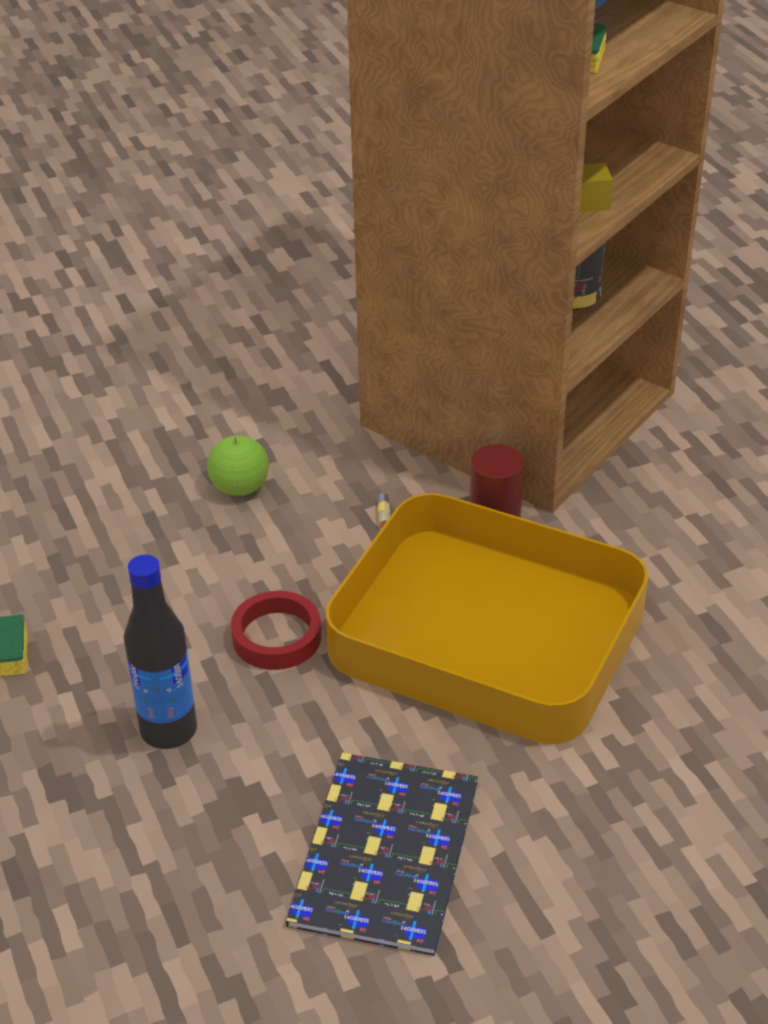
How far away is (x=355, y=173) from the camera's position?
6.011ft

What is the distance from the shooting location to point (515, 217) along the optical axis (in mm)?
1721

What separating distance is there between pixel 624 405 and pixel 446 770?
2.077ft

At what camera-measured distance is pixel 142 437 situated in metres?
2.06

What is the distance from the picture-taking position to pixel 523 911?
1.52m

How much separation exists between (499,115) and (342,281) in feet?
2.26

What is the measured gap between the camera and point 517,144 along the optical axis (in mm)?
1666

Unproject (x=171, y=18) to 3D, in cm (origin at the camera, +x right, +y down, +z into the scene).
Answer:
(-38.9, -90.5, 298.6)

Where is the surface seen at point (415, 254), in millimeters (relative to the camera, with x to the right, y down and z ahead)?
(36, -291, 1844)

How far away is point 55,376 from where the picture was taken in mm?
2162

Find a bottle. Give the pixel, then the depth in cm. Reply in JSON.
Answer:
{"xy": [158, 661], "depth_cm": 158.9}

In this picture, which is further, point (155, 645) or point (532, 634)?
point (532, 634)

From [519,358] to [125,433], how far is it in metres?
0.54

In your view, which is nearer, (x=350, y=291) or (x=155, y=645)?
(x=155, y=645)

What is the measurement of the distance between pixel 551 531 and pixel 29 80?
1.48m

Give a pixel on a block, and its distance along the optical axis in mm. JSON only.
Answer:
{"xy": [596, 188], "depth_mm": 1768}

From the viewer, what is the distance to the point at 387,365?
197.8cm

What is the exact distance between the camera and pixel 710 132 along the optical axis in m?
2.63

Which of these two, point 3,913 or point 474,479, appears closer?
point 3,913
